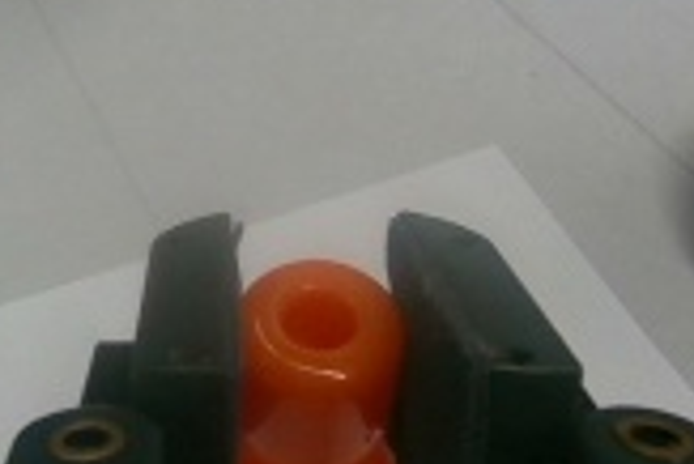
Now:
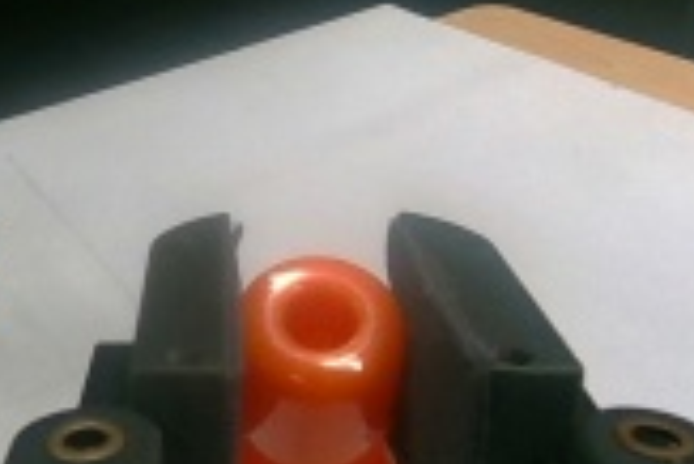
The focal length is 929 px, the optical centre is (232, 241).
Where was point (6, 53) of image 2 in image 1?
out of view
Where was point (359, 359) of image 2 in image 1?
moved
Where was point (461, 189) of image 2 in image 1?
out of view
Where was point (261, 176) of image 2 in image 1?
out of view
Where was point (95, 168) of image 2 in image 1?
out of view
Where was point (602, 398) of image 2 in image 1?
out of view
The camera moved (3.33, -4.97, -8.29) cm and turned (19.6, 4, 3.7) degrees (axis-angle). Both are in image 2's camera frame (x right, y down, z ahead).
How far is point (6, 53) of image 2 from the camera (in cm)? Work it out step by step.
In image 1: out of view, so can't triangulate
Depth by eye ≈ 88.2 cm
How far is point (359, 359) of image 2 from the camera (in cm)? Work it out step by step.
In image 1: it moved, so can't triangulate
Depth by eye ≈ 9.3 cm
